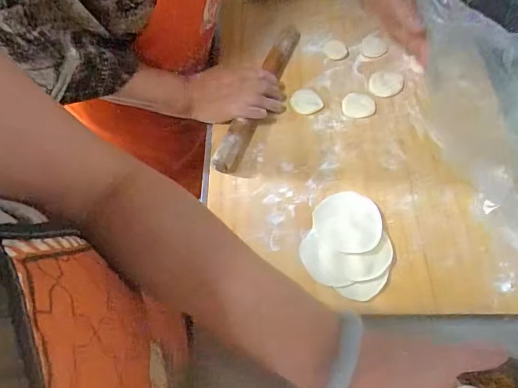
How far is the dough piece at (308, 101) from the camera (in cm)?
58.8
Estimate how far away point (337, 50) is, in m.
0.633
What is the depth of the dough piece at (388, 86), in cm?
60.0
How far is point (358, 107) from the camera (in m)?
0.583
